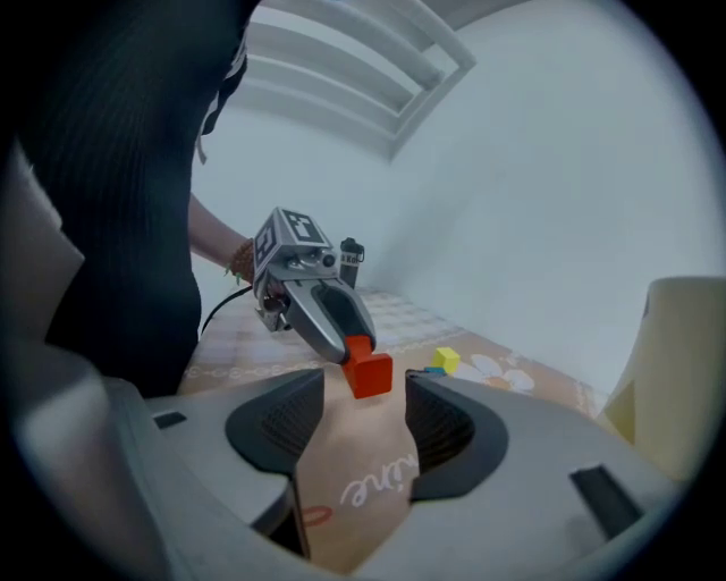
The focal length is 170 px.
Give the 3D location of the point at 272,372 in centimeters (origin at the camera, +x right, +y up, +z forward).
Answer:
(-11.5, -10.9, 18.5)

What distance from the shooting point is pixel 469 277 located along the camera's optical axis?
46.6cm

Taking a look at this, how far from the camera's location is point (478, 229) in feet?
1.451

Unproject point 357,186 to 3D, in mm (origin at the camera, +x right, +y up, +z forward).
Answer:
(-32, 487, 767)

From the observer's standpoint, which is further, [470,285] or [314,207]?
[314,207]

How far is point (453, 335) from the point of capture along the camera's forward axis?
1.316ft

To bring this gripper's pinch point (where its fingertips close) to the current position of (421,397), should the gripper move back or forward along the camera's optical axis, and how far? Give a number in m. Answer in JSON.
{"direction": "back", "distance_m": 0.023}

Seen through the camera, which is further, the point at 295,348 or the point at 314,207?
the point at 314,207

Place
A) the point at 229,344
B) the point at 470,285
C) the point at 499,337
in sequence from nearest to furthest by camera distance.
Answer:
the point at 229,344, the point at 499,337, the point at 470,285

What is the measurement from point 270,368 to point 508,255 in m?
0.566

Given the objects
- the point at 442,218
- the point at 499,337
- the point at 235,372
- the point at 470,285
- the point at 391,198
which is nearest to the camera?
the point at 235,372

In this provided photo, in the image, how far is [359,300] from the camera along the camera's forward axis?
22.5 cm

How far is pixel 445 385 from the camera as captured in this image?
7.6 centimetres

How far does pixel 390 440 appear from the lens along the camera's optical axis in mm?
125

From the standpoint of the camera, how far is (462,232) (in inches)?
19.21

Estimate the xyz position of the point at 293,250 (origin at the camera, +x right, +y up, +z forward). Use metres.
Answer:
(-0.080, 0.040, 0.180)

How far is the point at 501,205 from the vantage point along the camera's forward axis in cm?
37.8

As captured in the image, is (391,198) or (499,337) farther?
(391,198)

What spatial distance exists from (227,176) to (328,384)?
31.52 inches

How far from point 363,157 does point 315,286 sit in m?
0.854

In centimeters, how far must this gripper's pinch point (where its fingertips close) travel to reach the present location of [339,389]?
10.6

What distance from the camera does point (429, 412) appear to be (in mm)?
73

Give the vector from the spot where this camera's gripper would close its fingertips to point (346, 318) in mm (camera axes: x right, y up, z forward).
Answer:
(-15, 13, 102)

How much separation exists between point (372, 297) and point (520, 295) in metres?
0.477

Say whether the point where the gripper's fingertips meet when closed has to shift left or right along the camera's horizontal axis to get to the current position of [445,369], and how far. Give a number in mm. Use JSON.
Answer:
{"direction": "right", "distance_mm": 132}

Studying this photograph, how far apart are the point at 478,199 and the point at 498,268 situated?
22.7 centimetres

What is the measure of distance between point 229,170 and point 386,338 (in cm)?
82.0
